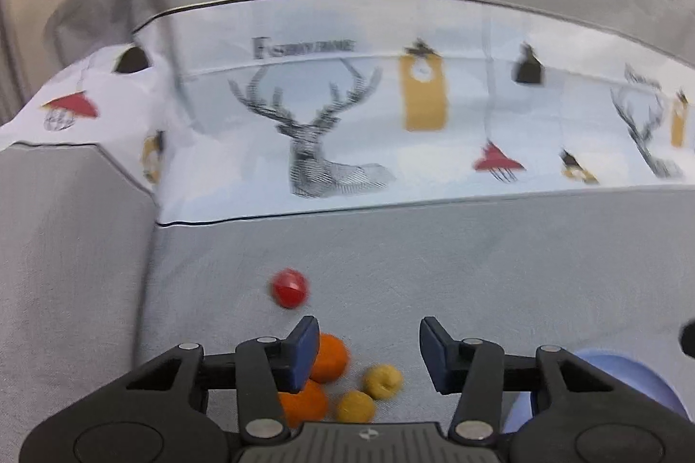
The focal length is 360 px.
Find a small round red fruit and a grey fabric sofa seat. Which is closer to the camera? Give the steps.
Small round red fruit: pixel (289, 287), depth ≈ 29.5 cm
Grey fabric sofa seat: pixel (479, 263), depth ≈ 35.4 cm
Compare the depths: 29.5 < 35.4
Closer to the camera: small round red fruit
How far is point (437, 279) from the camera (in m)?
0.337
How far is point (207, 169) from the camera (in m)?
0.423
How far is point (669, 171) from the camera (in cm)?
52.1
